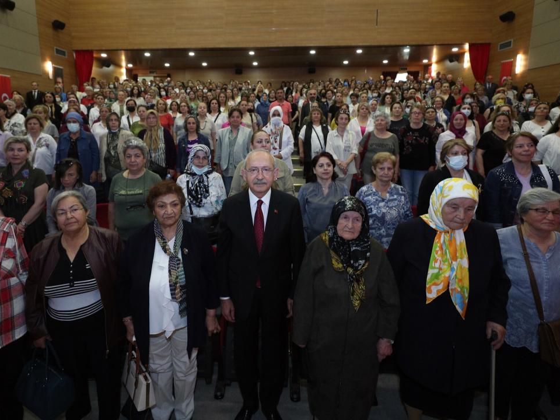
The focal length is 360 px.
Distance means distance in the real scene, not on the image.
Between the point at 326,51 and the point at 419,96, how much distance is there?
827cm

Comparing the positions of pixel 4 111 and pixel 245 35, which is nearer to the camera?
pixel 4 111

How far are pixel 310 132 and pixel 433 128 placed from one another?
1932mm

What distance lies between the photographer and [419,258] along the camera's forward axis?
2277mm

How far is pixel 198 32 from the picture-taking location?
15523 millimetres

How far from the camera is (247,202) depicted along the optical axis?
2.52 metres

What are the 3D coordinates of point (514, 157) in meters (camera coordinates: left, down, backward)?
(-2.18, -0.49, -3.47)

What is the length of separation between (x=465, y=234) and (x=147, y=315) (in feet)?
6.81

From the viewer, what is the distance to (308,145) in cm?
628

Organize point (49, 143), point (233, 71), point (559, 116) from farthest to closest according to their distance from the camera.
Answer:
point (233, 71) > point (49, 143) > point (559, 116)

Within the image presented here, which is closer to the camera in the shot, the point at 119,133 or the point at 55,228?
the point at 55,228

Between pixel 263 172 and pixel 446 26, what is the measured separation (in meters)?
16.2

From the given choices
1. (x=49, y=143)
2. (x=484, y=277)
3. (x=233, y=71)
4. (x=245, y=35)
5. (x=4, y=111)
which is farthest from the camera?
(x=233, y=71)

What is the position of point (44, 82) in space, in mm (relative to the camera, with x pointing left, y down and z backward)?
(9531, -5159, -14004)

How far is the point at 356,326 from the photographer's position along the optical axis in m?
2.21

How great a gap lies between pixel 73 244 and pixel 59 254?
99mm

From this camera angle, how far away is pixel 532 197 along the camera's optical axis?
2374 millimetres

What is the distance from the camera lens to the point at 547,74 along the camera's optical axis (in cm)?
1248

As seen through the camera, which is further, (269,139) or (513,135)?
(269,139)

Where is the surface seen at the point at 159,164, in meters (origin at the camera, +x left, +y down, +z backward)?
(1.87, -0.71, -5.46)

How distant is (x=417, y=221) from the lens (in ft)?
7.74

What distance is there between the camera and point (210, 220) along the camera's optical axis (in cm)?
372

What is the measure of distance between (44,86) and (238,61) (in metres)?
10.2
